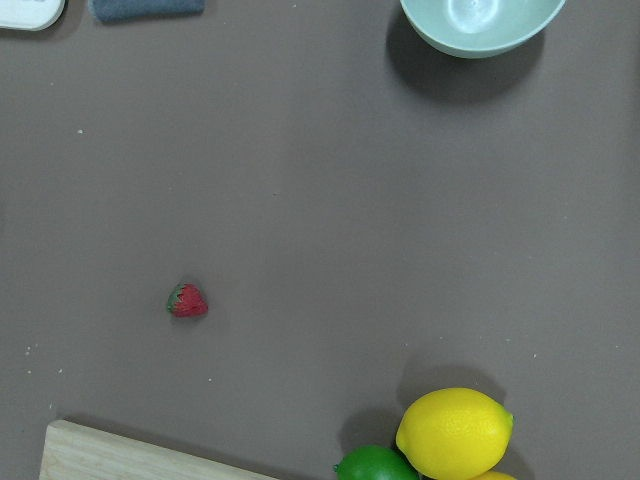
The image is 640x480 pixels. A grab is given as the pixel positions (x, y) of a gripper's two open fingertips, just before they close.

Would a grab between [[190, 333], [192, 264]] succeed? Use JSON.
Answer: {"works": true}

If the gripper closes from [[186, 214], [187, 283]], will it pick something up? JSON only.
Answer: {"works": false, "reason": "finger_hits_object"}

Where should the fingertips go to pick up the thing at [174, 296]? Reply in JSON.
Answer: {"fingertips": [[187, 272], [196, 325]]}

